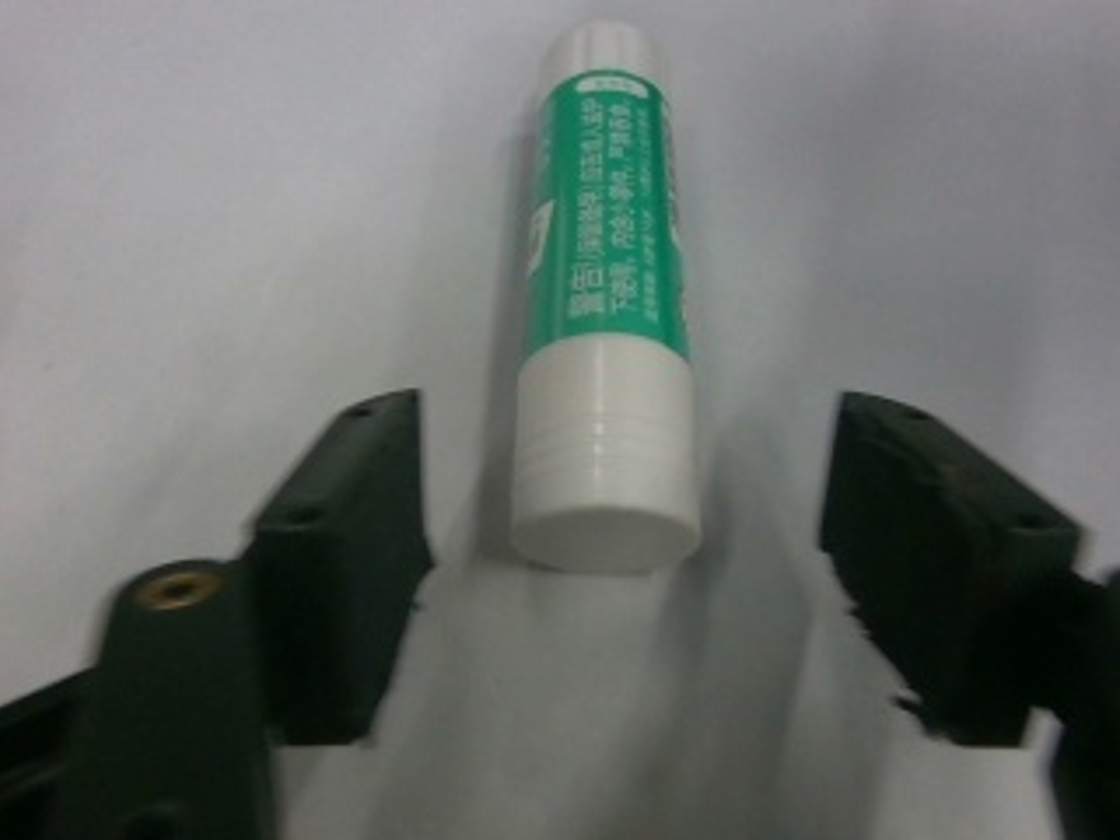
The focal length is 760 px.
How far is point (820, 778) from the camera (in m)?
0.102
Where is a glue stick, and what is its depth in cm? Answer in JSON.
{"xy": [603, 505], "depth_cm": 9.3}
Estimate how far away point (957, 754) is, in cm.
10.4
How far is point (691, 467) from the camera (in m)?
0.101
